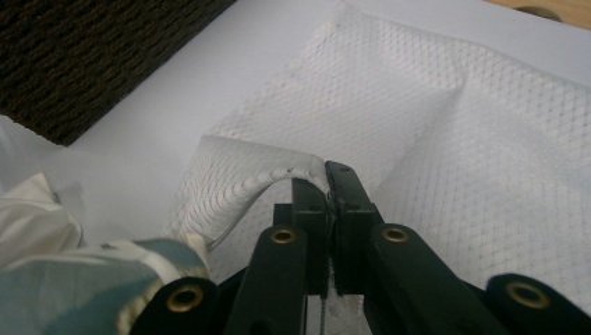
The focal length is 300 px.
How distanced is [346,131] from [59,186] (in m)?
0.264

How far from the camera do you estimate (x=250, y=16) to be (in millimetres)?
336

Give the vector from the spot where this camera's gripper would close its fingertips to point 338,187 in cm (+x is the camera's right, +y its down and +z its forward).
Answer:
(0.4, -0.1, -2.3)

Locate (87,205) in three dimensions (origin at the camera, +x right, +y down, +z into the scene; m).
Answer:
(-0.179, 0.033, 0.259)

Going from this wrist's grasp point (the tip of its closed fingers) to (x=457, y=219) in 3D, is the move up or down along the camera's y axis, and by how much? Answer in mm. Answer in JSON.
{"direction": "down", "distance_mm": 26}

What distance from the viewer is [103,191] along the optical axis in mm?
263

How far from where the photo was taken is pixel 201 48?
327mm

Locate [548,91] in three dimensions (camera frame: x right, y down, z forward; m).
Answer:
(0.179, -0.054, 0.212)

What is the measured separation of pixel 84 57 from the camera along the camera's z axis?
0.269m

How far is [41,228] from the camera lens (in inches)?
9.28

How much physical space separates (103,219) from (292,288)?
251 mm

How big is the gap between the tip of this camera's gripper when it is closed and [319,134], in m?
0.133

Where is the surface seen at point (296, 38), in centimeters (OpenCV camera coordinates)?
(0.1, -12.9, 30.2)

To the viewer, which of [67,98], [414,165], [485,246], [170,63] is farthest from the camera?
[170,63]

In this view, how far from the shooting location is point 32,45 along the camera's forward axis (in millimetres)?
241

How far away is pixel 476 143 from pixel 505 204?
4.6 centimetres

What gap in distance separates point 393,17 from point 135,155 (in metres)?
0.272

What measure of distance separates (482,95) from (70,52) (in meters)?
0.340

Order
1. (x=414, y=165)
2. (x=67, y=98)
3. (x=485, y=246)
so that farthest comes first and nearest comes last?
(x=67, y=98) > (x=414, y=165) > (x=485, y=246)

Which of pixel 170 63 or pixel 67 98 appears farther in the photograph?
pixel 170 63

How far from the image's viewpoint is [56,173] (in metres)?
0.284

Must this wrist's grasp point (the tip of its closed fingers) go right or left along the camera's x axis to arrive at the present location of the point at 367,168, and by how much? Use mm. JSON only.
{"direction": "right", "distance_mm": 43}

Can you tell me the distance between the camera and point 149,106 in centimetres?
30.1

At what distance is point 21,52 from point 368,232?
0.999 feet

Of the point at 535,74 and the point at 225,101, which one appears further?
the point at 225,101

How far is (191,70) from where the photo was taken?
313mm

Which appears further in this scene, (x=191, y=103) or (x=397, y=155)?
(x=191, y=103)
